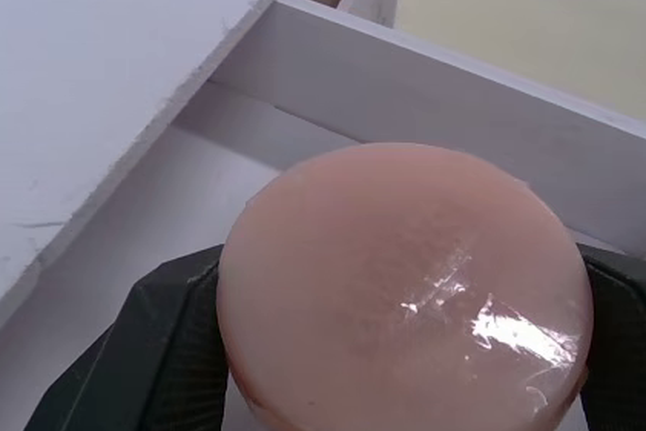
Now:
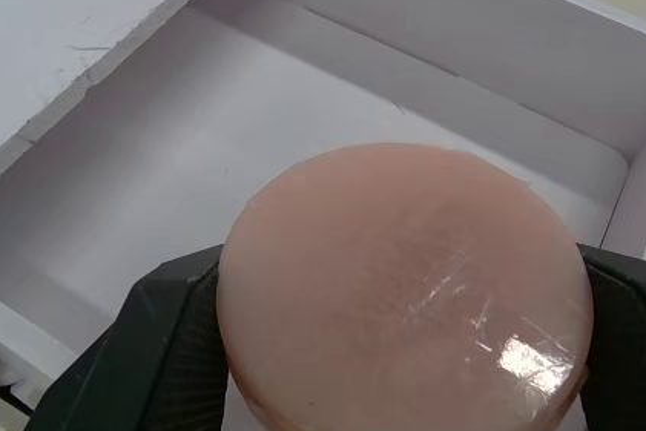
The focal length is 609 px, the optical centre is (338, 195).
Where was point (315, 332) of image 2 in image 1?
moved
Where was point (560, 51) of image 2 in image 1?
[562, 158]
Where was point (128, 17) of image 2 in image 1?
[83, 178]
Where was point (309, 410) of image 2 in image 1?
moved
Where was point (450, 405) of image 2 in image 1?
moved
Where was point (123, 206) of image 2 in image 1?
hidden
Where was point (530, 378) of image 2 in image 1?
moved
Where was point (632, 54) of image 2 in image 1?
[641, 162]
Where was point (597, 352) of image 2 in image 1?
on the gripper
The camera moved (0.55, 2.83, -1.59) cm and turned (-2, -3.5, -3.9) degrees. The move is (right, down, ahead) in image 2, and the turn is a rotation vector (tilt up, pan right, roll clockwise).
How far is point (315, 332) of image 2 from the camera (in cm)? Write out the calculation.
Same point in image 1: it moved, so can't triangulate
Depth ≈ 8.2 cm
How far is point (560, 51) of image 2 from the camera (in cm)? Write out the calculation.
Same point in image 1: (562, 158)
Lens distortion: small
Without the rotation = (562, 158) rotated by (2, 3.5, 3.9) degrees = (609, 152)
Disparity in y = 152 − 51 = 101 px
Pixels from centre = 152 − 195 = -43 px
Depth = (focal length × move down − pixels from centre × move ahead) / disparity = (609 × 2.83 − (-43) × (-1.59)) / 101 = (1723.47 − 68.37) / 101 = 1655.1 / 101 = 16.4 cm
